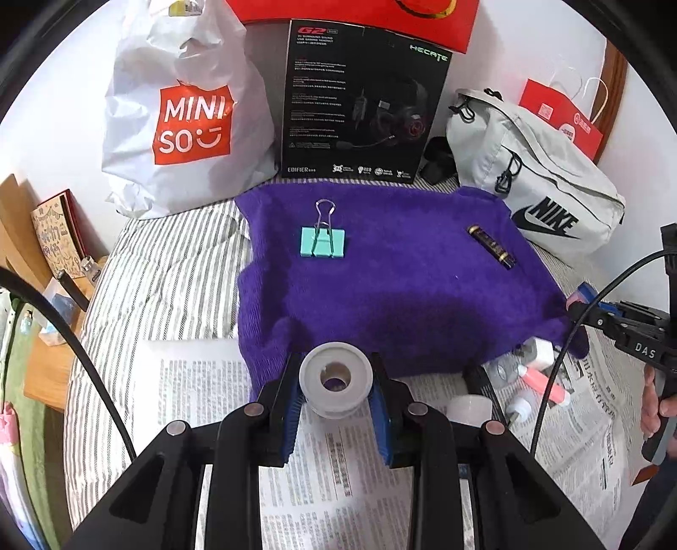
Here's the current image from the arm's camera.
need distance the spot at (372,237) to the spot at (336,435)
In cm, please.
20.3 centimeters

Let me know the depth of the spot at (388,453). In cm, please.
6.5 centimeters

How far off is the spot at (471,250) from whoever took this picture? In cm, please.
29.0 centimeters

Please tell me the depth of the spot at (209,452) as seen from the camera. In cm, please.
6.3 centimeters

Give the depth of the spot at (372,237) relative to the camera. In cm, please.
27.8 centimeters

